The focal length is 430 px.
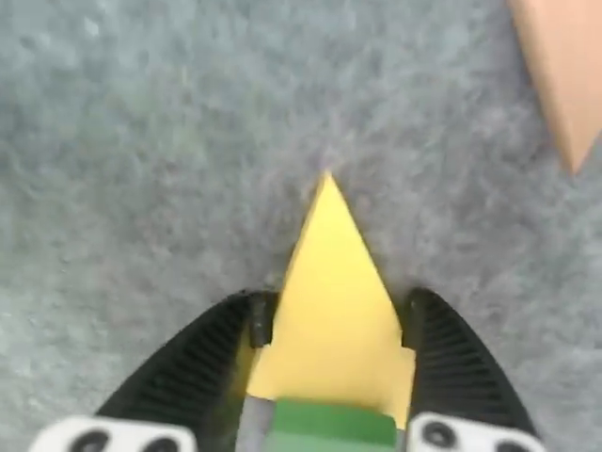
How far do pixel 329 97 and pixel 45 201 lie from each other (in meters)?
0.076

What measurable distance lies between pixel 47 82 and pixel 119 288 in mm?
57

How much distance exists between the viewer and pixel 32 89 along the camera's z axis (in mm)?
96

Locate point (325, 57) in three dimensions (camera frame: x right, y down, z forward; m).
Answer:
(0.006, -0.035, 0.092)

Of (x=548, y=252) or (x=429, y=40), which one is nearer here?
(x=429, y=40)

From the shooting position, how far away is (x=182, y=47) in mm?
92

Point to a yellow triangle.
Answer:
[331, 282]

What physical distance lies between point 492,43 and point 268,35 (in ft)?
0.155

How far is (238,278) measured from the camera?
120 mm

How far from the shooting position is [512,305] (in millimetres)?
121

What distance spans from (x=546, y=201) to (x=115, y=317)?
12.3 cm

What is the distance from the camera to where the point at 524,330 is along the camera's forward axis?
126 mm

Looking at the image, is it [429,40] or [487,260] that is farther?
[487,260]

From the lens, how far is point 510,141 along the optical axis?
0.100 meters

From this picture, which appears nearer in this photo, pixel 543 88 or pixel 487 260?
pixel 543 88

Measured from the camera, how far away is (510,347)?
5.06 inches

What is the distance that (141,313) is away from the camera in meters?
0.126

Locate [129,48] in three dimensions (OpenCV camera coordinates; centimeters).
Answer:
(-3.6, -3.7, 9.2)
